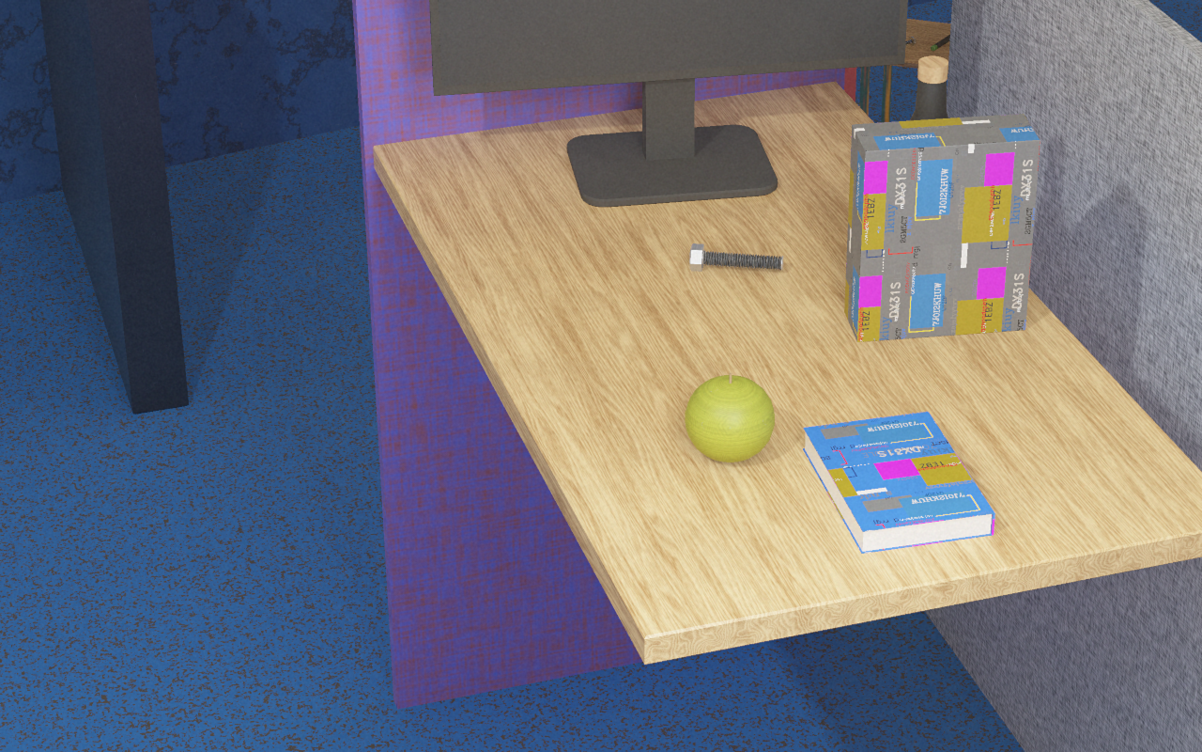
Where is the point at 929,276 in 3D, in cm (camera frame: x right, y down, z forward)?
(32.4, -9.8, 270.0)

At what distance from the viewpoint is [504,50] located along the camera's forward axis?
2966mm

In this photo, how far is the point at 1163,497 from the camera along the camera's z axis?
2.48 meters

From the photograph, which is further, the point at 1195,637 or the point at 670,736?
the point at 670,736

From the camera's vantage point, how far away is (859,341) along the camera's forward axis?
2727 mm

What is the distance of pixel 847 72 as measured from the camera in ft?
12.72

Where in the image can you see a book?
(897, 482)

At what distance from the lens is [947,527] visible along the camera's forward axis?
2.41m

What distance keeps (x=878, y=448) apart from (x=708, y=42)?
0.67 m

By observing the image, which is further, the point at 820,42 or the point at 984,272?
the point at 820,42

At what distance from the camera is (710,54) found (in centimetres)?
300.4

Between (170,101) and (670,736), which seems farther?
(170,101)

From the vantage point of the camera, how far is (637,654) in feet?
11.84

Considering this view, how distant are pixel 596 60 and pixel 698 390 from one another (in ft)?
1.96

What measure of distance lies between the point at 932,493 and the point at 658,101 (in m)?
0.76

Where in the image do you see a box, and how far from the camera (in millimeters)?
(940, 227), 2673 millimeters

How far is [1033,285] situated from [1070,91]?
27.3 cm

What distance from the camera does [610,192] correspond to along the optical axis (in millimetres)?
3000

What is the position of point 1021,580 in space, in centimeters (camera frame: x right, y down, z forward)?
(36.8, 17.9, 239.4)
